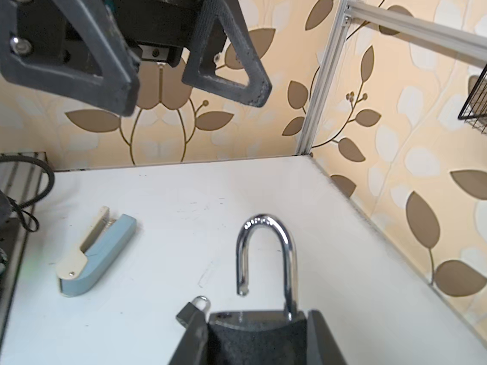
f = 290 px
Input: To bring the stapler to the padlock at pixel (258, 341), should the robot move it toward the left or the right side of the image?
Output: right
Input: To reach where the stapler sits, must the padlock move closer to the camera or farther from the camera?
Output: farther
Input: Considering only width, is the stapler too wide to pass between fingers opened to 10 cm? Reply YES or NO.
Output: NO
